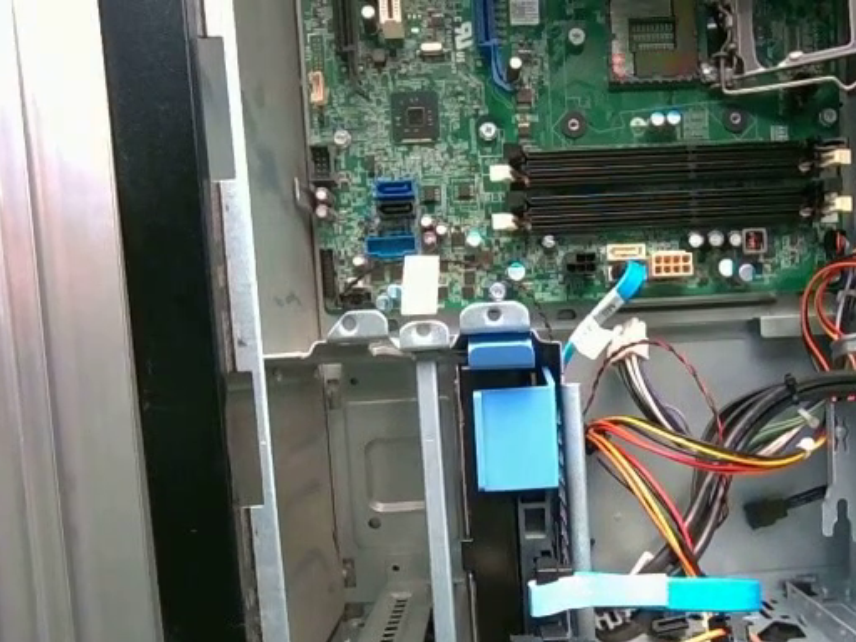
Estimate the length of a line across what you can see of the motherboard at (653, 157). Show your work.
Real span ≈ 23.3 cm
Edges: (310, 157), (841, 157)
Apparent span = 841 - 310 = 531 px
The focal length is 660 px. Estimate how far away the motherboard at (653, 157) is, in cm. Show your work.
Depth = focal length × real span / apparent span = 660 × 23.3 / 531 = 29.0 cm
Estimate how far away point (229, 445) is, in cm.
15.4
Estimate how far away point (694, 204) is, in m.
0.300
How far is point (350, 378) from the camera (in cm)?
31.9
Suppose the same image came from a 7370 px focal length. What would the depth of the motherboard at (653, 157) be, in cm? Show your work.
Depth = focal length × real span / apparent span = 7370 × 23.3 / 531 = 323.4 cm
